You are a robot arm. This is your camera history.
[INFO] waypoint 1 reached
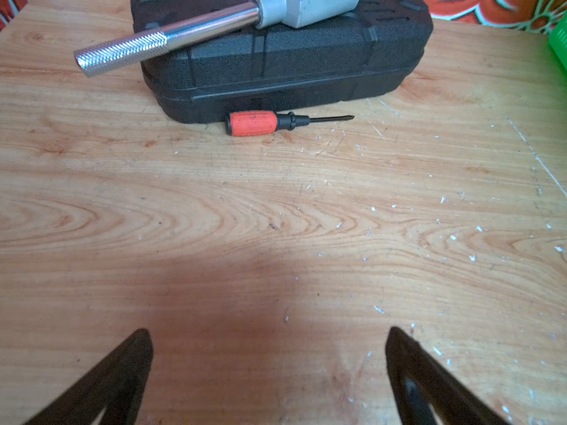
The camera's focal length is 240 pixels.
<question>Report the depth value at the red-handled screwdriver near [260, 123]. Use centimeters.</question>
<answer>19.6 centimeters</answer>
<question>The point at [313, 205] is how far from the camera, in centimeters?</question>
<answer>18.9 centimeters</answer>
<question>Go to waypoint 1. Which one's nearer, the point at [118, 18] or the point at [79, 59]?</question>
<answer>The point at [79, 59]</answer>
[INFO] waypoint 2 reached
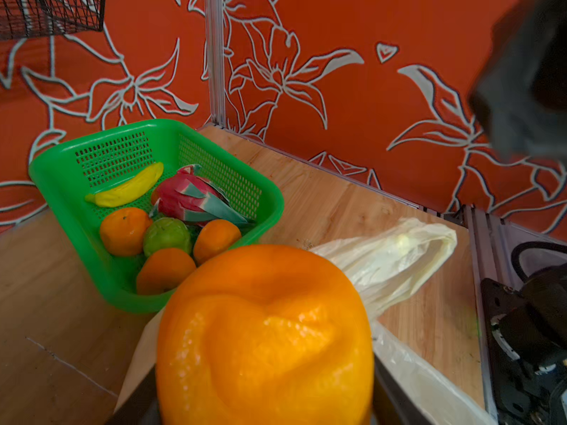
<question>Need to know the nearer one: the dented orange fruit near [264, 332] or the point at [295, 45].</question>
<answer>The dented orange fruit near [264, 332]</answer>
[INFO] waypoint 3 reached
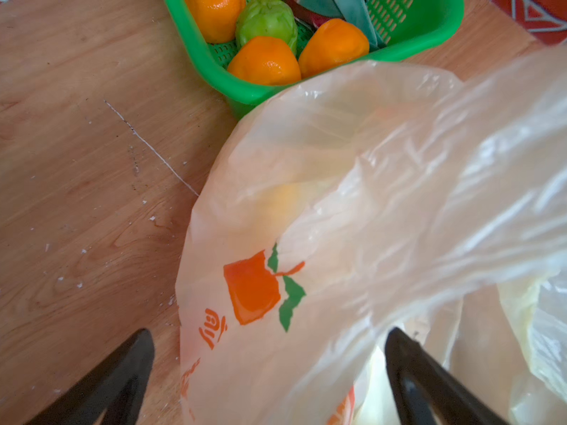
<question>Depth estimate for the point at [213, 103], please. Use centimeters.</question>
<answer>27.1 centimeters</answer>
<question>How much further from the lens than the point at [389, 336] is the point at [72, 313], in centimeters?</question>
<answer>10.0 centimeters</answer>
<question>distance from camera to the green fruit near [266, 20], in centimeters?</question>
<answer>22.6 centimeters</answer>
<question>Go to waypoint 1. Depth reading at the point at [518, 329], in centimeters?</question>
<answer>17.3 centimeters</answer>
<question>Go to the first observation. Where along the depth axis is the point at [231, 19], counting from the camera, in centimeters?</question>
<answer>14.5 centimeters</answer>
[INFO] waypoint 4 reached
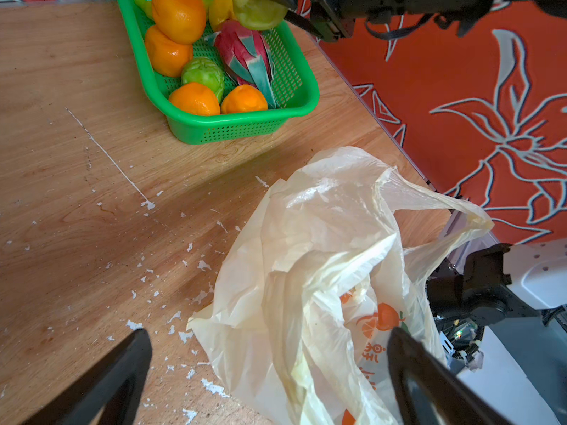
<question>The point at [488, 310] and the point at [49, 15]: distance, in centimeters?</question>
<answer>77.1 centimeters</answer>
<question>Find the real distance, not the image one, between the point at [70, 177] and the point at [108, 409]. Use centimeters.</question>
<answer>31.3 centimeters</answer>
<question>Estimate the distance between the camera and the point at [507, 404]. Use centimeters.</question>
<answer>45.6 centimeters</answer>
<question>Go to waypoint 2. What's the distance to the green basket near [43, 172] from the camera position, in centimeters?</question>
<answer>33.8 centimeters</answer>
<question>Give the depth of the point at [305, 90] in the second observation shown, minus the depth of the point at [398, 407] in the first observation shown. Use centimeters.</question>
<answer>52.5 centimeters</answer>
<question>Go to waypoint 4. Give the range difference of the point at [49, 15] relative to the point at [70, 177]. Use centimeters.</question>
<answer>5.8 centimeters</answer>
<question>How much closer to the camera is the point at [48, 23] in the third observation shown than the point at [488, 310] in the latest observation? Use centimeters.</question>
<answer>8.6 centimeters</answer>
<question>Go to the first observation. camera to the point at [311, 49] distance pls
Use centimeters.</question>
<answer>17.4 centimeters</answer>
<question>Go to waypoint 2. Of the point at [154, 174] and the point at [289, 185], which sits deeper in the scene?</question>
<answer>The point at [289, 185]</answer>
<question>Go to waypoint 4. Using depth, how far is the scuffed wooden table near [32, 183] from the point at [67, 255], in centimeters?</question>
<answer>9.4 centimeters</answer>
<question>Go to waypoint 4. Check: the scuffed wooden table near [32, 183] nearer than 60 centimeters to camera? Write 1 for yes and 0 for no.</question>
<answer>1</answer>
